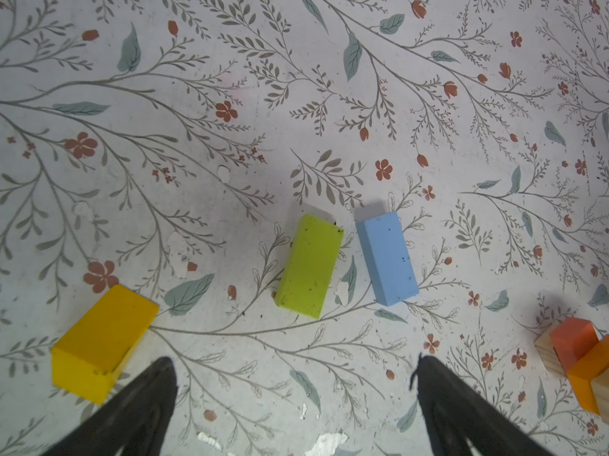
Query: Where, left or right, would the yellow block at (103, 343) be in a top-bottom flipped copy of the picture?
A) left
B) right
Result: A)
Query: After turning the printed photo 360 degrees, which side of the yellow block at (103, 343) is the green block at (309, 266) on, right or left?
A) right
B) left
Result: A)
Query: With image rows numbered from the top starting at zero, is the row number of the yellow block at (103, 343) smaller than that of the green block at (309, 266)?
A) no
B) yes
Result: A)
